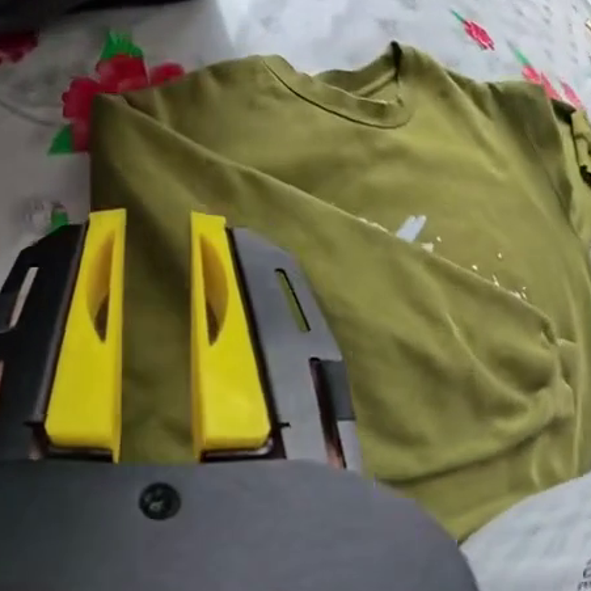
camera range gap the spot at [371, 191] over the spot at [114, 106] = 9 centimeters
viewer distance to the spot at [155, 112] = 27 centimeters
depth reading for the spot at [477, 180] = 40 centimeters
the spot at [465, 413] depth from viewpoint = 35 centimeters
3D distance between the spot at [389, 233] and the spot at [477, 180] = 16 centimeters
